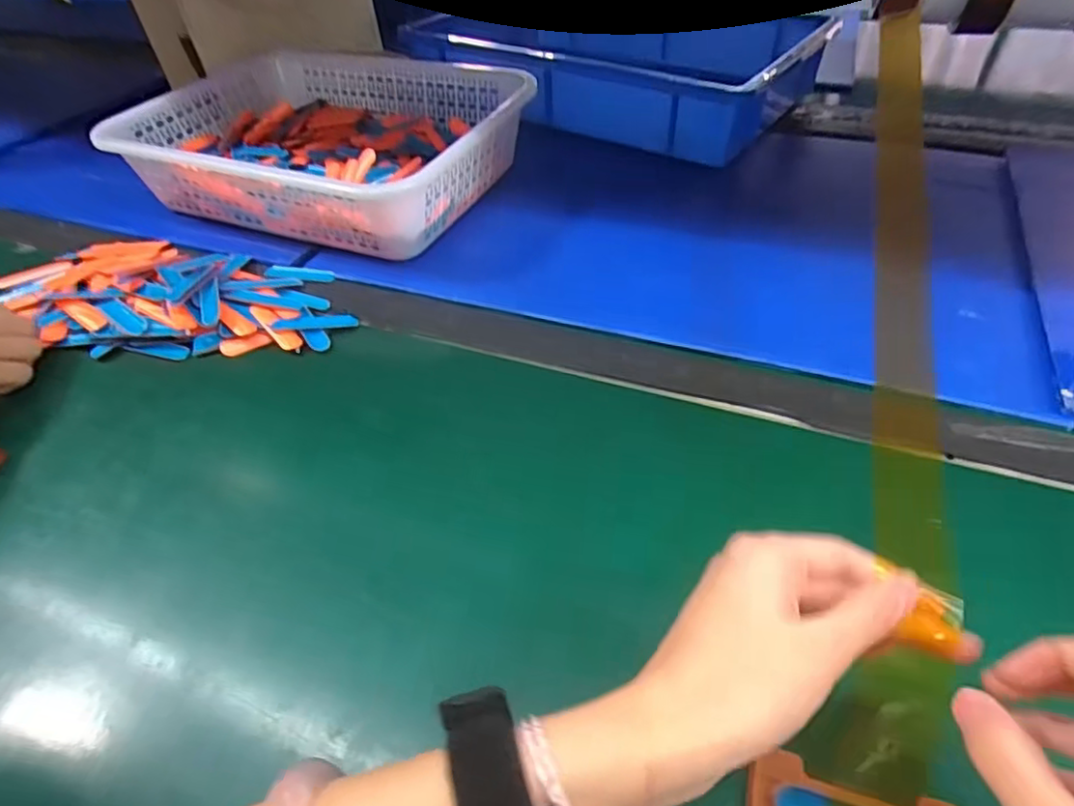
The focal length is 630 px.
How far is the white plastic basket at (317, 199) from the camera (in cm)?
61.6
